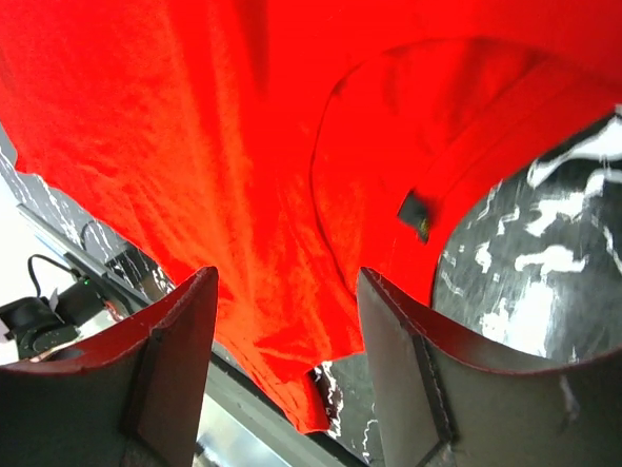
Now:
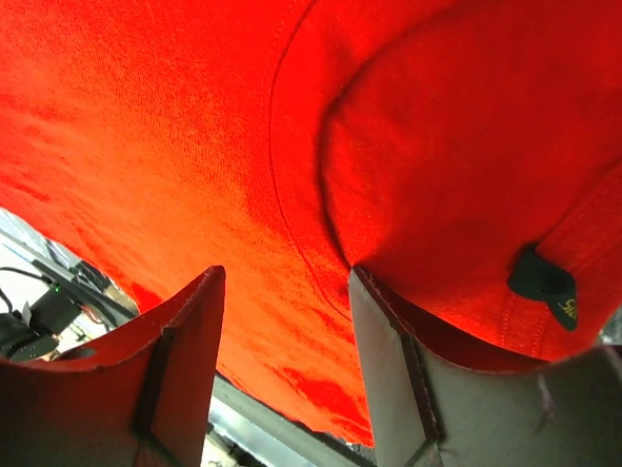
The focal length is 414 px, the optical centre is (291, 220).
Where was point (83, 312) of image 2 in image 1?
[106, 308]
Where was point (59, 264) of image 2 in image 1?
[92, 258]
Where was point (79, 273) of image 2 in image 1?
[116, 266]
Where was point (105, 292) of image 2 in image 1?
[138, 285]
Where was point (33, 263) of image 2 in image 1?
[64, 255]
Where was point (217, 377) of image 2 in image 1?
[236, 381]
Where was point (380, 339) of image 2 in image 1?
on the gripper
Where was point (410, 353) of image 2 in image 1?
on the gripper
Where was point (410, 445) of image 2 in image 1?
on the gripper
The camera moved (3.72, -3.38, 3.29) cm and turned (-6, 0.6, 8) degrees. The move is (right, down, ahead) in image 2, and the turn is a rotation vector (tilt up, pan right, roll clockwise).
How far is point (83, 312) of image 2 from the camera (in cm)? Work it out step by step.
Match in image 1: (106, 308)
Lens distortion: small
Corrected for the turn = (106, 308) rotated by (6, -0.6, -8) degrees = (115, 289)
Parallax in x = 115 - 83 = 32 px
Pixels from centre = 115 - 291 = -176 px
Depth = (focal length * move right - pixels from centre * move ahead) / parallax = (414 * 3.72 - (-176) * 3.29) / 32 = (1540.08 - (-579.04)) / 32 = 2119.12 / 32 = 66.2 cm
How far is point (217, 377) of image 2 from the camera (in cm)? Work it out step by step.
Match in image 1: (236, 381)
Lens distortion: small
Corrected for the turn = (236, 381) rotated by (6, -0.6, -8) degrees = (253, 339)
Parallax in y = 339 - 377 = -38 px
Pixels from centre = 339 - 220 = 119 px
Depth = (focal length * move down - pixels from centre * move ahead) / parallax = (414 * (-3.38) - 119 * 3.29) / (-38) = (-1399.32 - 391.51) / (-38) = -1790.83 / (-38) = 47.1 cm
